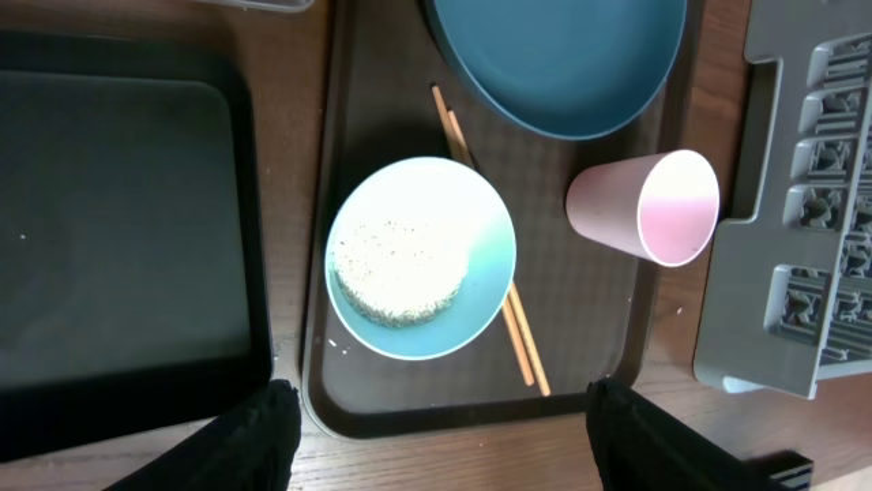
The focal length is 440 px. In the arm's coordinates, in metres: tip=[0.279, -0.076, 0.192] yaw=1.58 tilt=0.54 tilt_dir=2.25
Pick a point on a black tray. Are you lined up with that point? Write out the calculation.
Black tray: at (138, 352)
Going straight down, the gripper lands at: (299, 261)
Error right in the picture ≈ -0.088 m
Error up in the picture ≈ -0.046 m
Picture right, in the arm's axes = (cos(yaw), sin(yaw)) = (cos(1.58), sin(1.58)) = (-0.009, 1.000)
Picture up, in the arm's axes = (-sin(yaw), cos(yaw)) = (-1.000, -0.009)
Move = error right · picture right + error up · picture up = -0.088 · (-0.009, 1.000) + (-0.046) · (-1.000, -0.009) = (0.047, -0.088) m
New position = tip + move = (0.279, -0.076) + (0.047, -0.088) = (0.326, -0.164) m
Length of the move = √(0.047² + (-0.088)²) = 0.100 m
Lined up (within 0.02 m)? 0.100 ≥ 0.02, so no
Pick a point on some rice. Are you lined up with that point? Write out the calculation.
Rice: at (401, 263)
Going straight down, the gripper lands at: (299, 261)
Error right in the picture ≈ 0.063 m
Error up in the picture ≈ -0.003 m
Picture right, in the arm's axes = (cos(yaw), sin(yaw)) = (cos(1.58), sin(1.58)) = (-0.009, 1.000)
Picture up, in the arm's axes = (-sin(yaw), cos(yaw)) = (-1.000, -0.009)
Move = error right · picture right + error up · picture up = 0.063 · (-0.009, 1.000) + (-0.003) · (-1.000, -0.009) = (0.002, 0.063) m
New position = tip + move = (0.279, -0.076) + (0.002, 0.063) = (0.281, -0.013) m
Length of the move = √(0.002² + 0.063²) = 0.063 m
Lined up (within 0.02 m)? 0.063 ≥ 0.02, so no
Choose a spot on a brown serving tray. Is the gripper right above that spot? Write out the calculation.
Brown serving tray: at (376, 396)
Going straight down, the gripper lands at: (299, 261)
Error right in the picture ≈ 0.050 m
Error up in the picture ≈ -0.097 m
Picture right, in the arm's axes = (cos(yaw), sin(yaw)) = (cos(1.58), sin(1.58)) = (-0.009, 1.000)
Picture up, in the arm's axes = (-sin(yaw), cos(yaw)) = (-1.000, -0.009)
Move = error right · picture right + error up · picture up = 0.050 · (-0.009, 1.000) + (-0.097) · (-1.000, -0.009) = (0.097, 0.051) m
New position = tip + move = (0.279, -0.076) + (0.097, 0.051) = (0.376, -0.025) m
Length of the move = √(0.097² + 0.051²) = 0.110 m
Lined up (within 0.02 m)? 0.110 ≥ 0.02, so no
